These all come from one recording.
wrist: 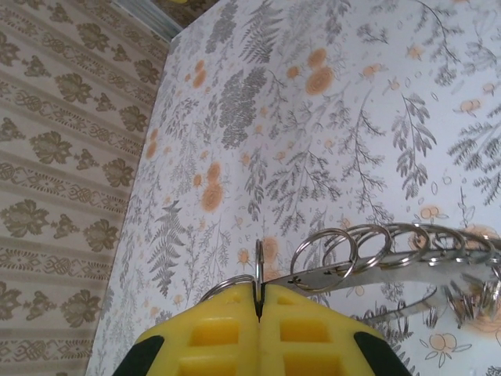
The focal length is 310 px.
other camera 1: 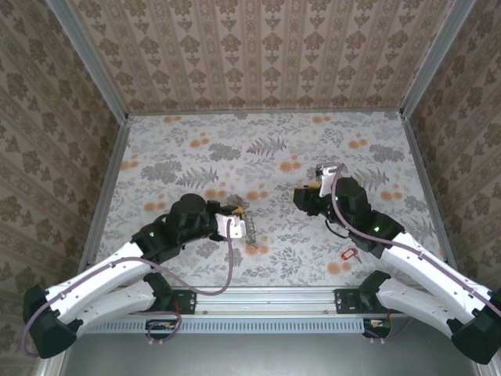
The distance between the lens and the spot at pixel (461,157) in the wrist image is 251 millimeters.
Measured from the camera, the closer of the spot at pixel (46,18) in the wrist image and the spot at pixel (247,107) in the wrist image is the spot at pixel (247,107) in the wrist image.
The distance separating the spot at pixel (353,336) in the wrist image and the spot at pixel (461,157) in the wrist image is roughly 249 millimeters.
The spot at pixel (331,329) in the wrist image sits 65 millimeters from the camera.
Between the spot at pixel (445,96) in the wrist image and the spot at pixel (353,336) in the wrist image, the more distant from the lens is the spot at pixel (445,96) in the wrist image.
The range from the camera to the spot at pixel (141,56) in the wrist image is 769 millimeters.
